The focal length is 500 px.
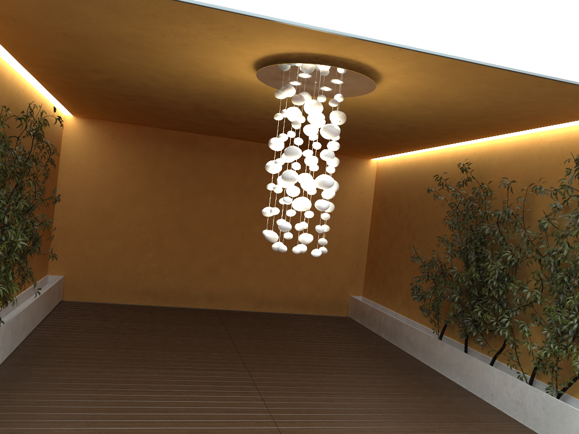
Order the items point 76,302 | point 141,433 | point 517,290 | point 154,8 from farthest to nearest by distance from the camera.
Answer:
point 76,302, point 517,290, point 141,433, point 154,8

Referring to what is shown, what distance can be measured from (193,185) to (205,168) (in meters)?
0.37

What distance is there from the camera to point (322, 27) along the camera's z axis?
3191 millimetres

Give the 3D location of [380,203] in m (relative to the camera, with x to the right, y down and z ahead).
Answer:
(1.66, -0.24, 9.17)

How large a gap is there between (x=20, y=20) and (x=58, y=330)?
406cm

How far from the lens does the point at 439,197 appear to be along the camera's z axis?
6763 mm

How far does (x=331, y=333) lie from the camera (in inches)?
311

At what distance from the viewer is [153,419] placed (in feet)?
13.5

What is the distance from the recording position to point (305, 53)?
3695mm

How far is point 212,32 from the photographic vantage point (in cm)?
346

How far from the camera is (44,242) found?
7.63m

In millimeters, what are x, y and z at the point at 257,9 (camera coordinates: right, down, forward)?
(-196, -1277, 3082)

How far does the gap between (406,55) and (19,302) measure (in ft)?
18.5

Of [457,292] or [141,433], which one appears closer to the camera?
[141,433]

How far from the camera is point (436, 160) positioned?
7.45 m

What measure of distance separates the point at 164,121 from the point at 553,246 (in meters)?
5.53

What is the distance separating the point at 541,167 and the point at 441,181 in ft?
6.43

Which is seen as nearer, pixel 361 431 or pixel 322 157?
pixel 322 157

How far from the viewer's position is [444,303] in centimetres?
686

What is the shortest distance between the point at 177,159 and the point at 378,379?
4934 millimetres

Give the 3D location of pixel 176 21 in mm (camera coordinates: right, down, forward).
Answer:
(-752, -1299, 3325)

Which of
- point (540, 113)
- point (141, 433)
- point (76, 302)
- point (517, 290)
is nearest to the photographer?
point (141, 433)

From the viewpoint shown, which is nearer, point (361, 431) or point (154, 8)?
point (154, 8)
